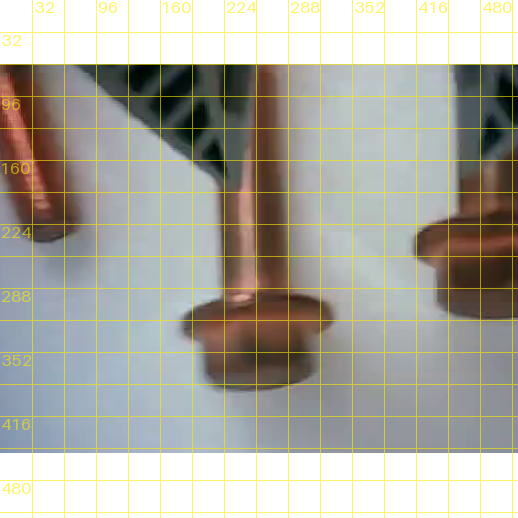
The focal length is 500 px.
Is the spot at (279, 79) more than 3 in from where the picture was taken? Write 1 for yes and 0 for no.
1
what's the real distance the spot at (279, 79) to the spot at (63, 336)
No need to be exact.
4 in
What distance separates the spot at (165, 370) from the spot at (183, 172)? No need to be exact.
2 in
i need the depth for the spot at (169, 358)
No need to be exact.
6 in
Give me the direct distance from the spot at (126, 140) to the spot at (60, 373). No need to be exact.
3 in
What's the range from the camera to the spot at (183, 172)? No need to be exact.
5 in
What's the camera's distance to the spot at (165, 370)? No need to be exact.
6 in
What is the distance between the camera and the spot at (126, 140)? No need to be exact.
5 in
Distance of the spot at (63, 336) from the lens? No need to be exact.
6 in
